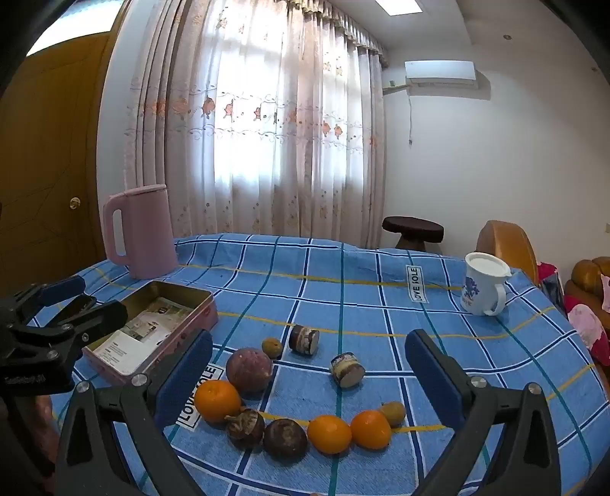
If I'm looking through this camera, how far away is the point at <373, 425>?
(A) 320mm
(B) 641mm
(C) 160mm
(C) 160mm
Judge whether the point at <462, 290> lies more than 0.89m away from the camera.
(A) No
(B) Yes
(A) No
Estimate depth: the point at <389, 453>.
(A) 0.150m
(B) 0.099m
(A) 0.150m
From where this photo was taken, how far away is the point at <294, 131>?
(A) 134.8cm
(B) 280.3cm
(A) 134.8cm
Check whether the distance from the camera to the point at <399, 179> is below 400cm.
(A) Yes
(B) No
(A) Yes
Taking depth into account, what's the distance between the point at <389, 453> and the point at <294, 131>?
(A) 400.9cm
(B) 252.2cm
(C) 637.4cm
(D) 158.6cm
(D) 158.6cm
